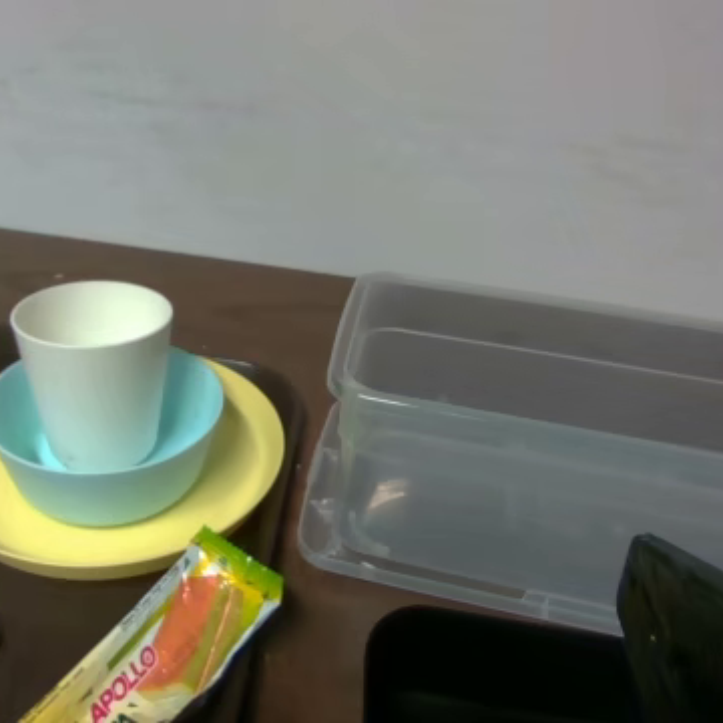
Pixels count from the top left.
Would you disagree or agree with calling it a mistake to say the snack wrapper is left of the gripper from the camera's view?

disagree

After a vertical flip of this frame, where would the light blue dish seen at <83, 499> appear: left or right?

left

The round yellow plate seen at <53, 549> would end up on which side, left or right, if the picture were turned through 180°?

right

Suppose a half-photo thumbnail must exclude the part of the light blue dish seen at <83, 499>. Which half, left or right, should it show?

right

